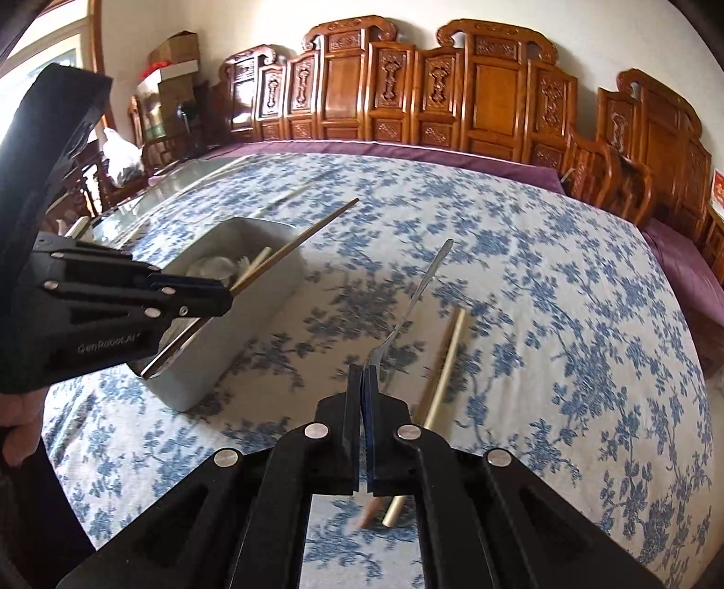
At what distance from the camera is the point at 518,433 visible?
0.559ft

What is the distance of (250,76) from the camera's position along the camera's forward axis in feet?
4.205

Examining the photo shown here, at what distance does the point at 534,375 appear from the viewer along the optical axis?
0.666 feet

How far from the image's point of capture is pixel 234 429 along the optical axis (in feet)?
0.609

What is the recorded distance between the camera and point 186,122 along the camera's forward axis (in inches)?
50.89

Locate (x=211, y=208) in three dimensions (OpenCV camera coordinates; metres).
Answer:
(-0.288, -0.168, 0.484)

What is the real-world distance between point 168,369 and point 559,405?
0.299m

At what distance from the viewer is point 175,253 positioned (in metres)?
0.377

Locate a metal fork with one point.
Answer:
(432,273)

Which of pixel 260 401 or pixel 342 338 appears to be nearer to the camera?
pixel 260 401

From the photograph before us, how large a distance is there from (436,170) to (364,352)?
469 mm

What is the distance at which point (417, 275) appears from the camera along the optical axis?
302mm

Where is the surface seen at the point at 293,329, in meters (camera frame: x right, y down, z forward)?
(-0.063, 0.032, 0.257)

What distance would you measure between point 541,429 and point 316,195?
460mm

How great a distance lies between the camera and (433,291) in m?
0.284

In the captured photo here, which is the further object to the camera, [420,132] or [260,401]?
[420,132]

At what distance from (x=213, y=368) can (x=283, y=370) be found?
60 millimetres

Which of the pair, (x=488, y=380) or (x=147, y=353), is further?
(x=488, y=380)
